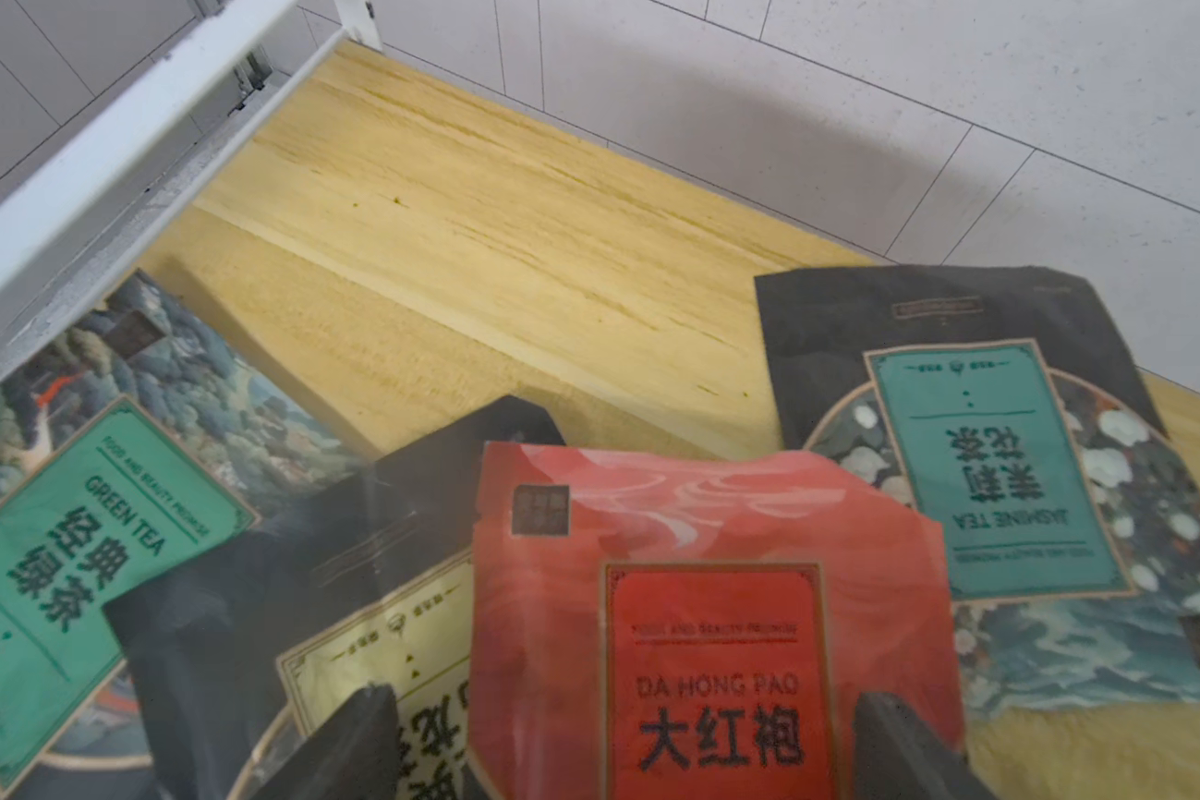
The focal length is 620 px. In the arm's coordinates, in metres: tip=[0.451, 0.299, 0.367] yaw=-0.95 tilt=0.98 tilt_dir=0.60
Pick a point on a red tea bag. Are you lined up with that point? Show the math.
Red tea bag: pixel (694, 688)
Going straight down, the gripper lands at: (623, 718)
Error right in the image ~ 0.008 m
Error up in the image ~ 0.003 m
Image right, in the arm's axes = (cos(yaw), sin(yaw)) = (cos(-0.95), sin(-0.95)) = (0.582, -0.813)
Image up, in the arm's axes = (-sin(yaw), cos(yaw)) = (0.813, 0.582)
Move = error right * image right + error up * image up = 0.008 * (0.582, -0.813) + 0.003 * (0.813, 0.582) = (0.007, -0.005) m
New position = tip + move = (0.451, 0.299) + (0.007, -0.005) = (0.458, 0.294) m
Length of the move = sqrt(0.007**2 + (-0.005)**2) = 0.009 m
Lined up (within 0.02 m)? 0.009 < 0.02, so yes
